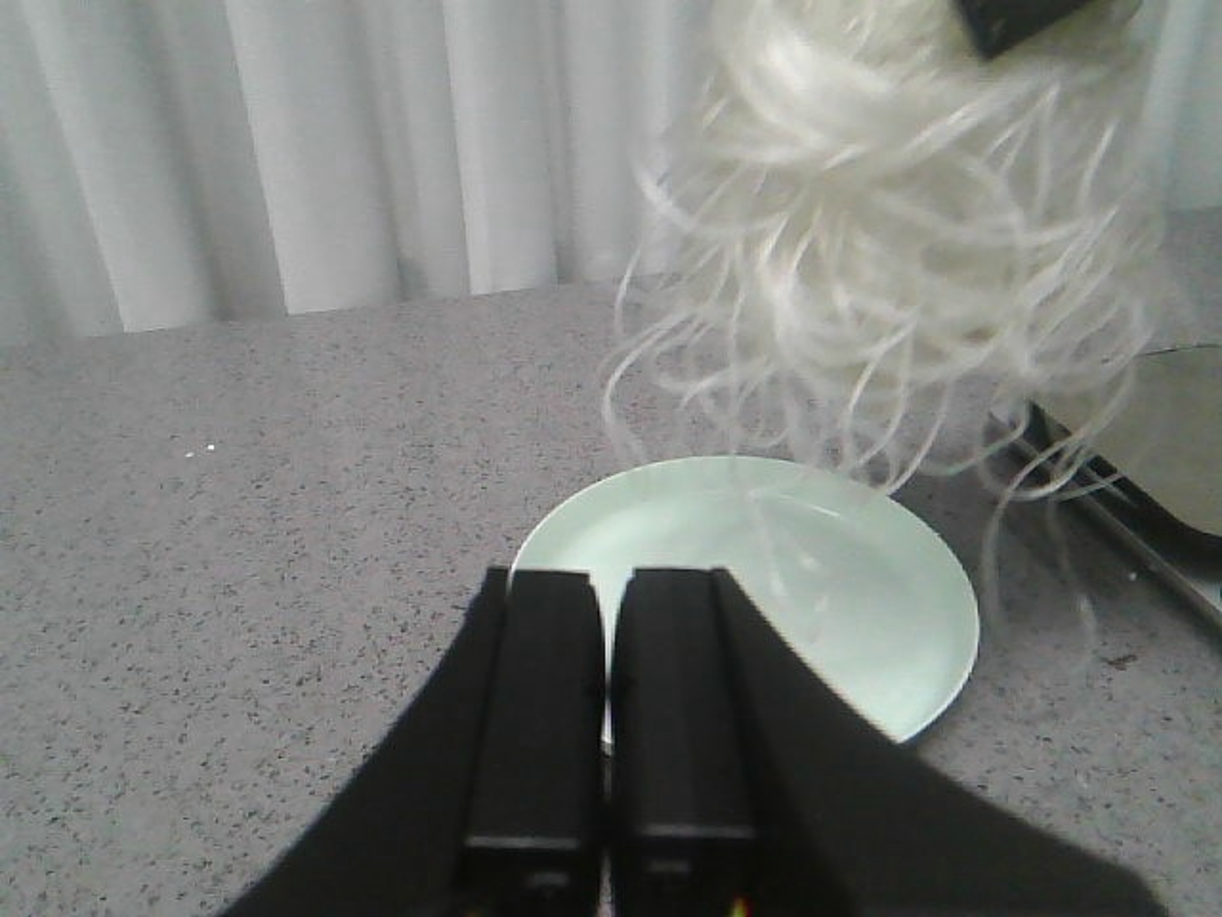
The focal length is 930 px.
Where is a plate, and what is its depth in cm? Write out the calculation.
Pixel: (854, 581)
Endpoints: (548, 514), (977, 639)
Size in pixels = √((977 − 548)² + (639 − 514)²) = 447 px
Real size ≈ 18.2 cm
Distance from the camera = focal length × real size / size in pixels = 930 × 18.2 / 447 = 37.9 cm
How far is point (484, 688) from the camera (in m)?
0.088
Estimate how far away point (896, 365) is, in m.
0.268
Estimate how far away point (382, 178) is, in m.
0.672
